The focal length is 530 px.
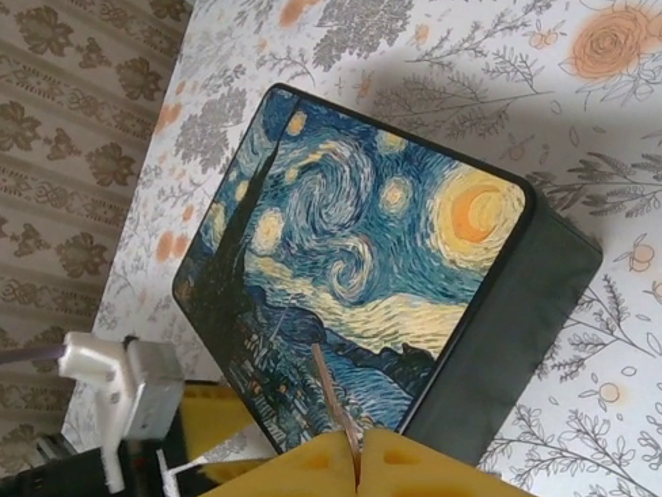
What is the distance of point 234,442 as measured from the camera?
44.0 cm

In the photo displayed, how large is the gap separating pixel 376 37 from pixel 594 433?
351mm

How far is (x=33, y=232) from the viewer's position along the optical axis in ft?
2.447

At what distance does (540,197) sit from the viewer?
0.213 metres

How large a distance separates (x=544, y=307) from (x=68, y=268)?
717 millimetres

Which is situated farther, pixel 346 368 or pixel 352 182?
pixel 352 182

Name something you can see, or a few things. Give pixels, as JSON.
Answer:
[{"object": "thin metal key", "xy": [333, 399]}]

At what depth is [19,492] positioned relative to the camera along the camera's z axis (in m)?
0.280

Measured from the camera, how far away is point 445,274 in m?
0.231

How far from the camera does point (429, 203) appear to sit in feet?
0.816

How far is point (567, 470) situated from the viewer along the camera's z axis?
0.824 feet

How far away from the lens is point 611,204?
10.70 inches

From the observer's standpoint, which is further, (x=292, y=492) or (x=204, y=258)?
(x=204, y=258)

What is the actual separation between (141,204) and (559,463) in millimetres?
622

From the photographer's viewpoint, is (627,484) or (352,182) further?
(352,182)

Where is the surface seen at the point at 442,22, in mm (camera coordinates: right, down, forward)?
(85, -172, 401)

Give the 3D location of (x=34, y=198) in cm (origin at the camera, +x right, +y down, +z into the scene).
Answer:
(-41.1, -6.9, 74.5)

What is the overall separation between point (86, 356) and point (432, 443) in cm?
18.7
